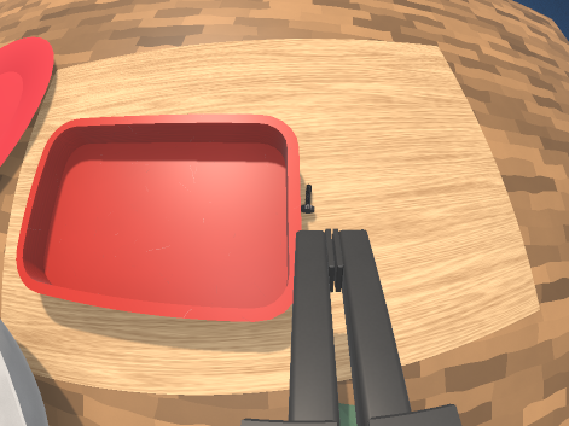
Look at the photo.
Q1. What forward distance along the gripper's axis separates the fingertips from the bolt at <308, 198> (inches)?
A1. Roughly 2.8 in ahead of the tips.

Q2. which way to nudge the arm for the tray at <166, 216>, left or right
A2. It's left for the tray at <166, 216>.

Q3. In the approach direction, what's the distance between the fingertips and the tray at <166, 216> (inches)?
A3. It's 2.1 in.

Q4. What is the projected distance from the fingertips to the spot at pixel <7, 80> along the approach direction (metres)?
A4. 0.150 m forward.

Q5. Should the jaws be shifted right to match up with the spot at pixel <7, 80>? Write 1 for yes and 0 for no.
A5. 0

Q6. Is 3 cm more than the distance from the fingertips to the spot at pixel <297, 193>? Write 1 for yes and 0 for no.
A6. 0

